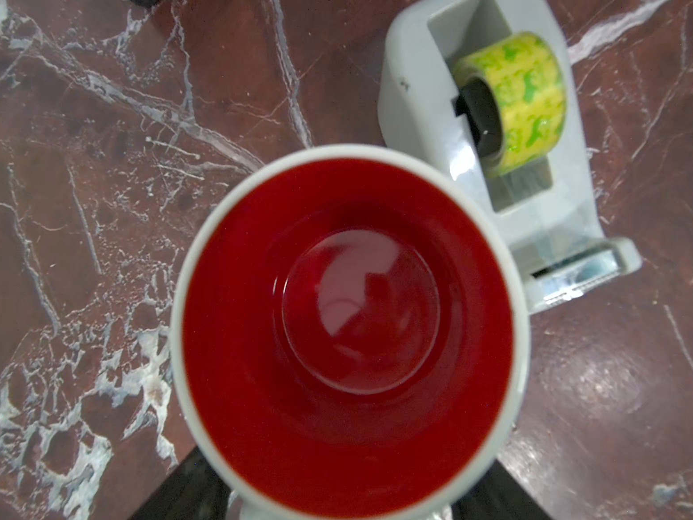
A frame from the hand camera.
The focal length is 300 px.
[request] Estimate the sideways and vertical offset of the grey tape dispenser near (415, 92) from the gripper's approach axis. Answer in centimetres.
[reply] It's 2.6 centimetres right and 9.1 centimetres up in the gripper's frame.
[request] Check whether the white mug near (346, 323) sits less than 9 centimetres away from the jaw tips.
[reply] Yes
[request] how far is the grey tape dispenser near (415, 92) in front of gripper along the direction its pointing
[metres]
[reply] 0.055 metres along the approach axis.
